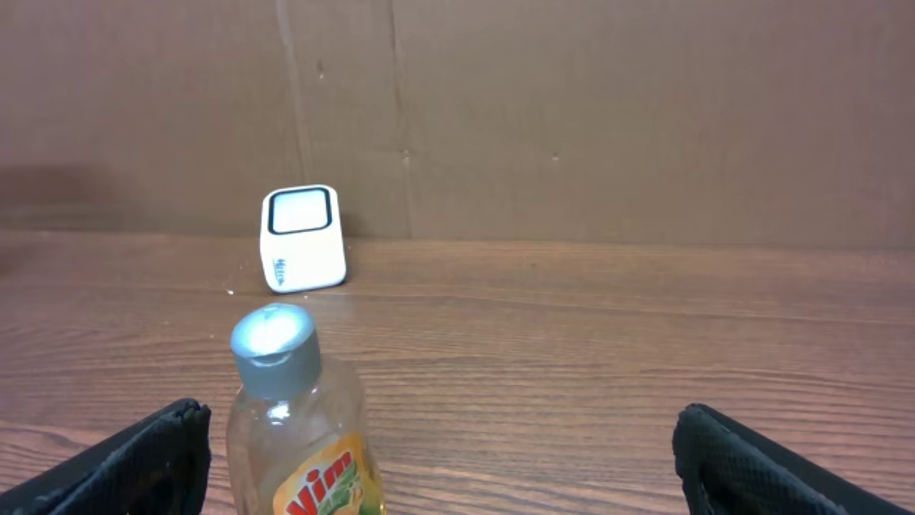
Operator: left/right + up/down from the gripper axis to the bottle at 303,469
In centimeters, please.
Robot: 5.8 cm to the left, 7.8 cm down
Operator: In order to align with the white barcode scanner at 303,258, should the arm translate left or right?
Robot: left
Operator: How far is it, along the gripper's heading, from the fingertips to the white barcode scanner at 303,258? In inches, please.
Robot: 15.4 in
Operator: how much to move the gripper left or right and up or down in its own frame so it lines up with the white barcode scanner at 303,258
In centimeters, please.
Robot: 16.8 cm to the left, 14.3 cm down
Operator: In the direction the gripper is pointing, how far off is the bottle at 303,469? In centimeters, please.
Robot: 5.6 cm
